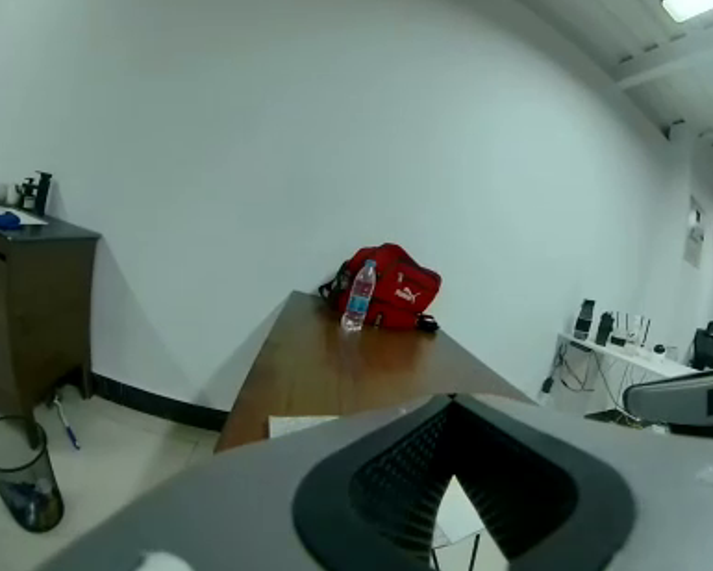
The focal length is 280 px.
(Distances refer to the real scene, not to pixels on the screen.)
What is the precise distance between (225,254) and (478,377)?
1.023 meters

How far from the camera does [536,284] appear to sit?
131.3cm

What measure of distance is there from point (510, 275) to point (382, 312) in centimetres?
79.0

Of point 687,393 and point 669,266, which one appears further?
point 669,266

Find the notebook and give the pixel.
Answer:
(300, 423)

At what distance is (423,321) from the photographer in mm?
1031

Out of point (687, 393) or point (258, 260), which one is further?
point (258, 260)

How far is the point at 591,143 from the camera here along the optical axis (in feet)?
3.973

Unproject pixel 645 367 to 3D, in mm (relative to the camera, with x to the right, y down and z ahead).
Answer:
(1291, 431, 830)

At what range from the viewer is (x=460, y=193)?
1182 millimetres

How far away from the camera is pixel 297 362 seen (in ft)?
1.853

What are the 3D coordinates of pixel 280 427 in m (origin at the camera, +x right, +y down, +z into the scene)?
(-0.100, 0.173, 0.342)

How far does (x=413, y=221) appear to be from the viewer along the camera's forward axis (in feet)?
3.882

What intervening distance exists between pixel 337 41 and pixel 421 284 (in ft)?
3.679

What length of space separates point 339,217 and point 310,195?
5.85 inches

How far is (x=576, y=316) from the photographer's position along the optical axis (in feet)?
4.578

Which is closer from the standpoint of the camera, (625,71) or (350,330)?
(350,330)

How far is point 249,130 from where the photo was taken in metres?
1.057
